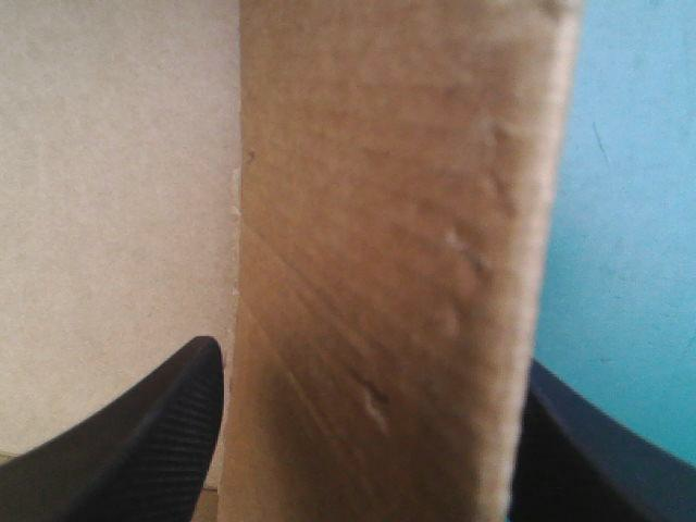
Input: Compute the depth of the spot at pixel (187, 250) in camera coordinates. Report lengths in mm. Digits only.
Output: 170
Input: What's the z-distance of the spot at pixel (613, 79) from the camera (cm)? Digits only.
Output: 14.4
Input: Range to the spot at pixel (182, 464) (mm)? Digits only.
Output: 97
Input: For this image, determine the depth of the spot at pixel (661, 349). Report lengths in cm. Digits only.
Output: 15.6
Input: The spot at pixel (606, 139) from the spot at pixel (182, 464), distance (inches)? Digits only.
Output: 5.1
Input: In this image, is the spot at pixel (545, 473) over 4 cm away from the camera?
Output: yes
